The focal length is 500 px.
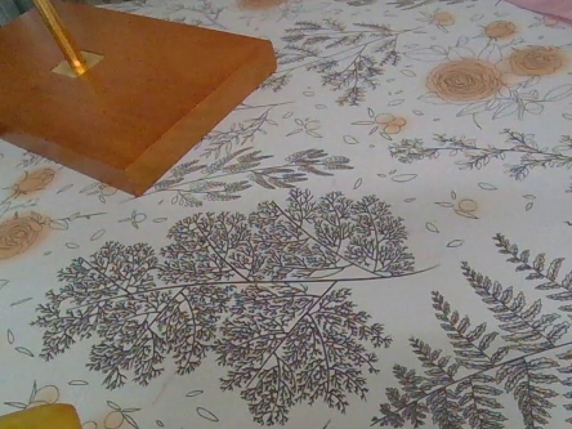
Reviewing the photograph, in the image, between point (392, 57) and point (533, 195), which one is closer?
point (533, 195)

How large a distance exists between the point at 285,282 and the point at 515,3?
0.803 ft

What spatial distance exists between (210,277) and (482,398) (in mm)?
113

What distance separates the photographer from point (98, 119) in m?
0.274

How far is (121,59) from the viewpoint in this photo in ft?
1.028

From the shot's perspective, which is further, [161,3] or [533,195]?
[161,3]

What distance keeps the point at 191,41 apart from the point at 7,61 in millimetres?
124

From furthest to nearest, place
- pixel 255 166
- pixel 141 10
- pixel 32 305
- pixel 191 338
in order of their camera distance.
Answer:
pixel 141 10
pixel 255 166
pixel 32 305
pixel 191 338

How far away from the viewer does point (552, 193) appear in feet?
0.665

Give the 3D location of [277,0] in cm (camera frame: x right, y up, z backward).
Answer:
(-0.5, 15.5, -37.4)

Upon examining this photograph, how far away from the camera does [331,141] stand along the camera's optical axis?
0.253 meters

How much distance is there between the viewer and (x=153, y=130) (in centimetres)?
25.7

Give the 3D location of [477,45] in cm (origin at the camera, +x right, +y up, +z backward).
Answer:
(11.1, 9.8, -28.8)

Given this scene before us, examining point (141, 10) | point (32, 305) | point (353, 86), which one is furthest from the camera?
point (141, 10)

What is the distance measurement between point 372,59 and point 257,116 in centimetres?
7.9

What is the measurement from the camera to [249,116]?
28.0 centimetres

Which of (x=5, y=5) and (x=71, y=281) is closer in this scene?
(x=71, y=281)

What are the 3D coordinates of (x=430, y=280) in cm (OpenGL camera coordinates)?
(5.5, -2.5, -18.6)

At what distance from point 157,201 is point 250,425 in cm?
12.3

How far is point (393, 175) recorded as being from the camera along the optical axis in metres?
0.228

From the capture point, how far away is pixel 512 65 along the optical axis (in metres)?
0.269

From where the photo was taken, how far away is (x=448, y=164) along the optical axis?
0.742ft

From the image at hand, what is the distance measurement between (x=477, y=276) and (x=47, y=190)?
0.216 meters
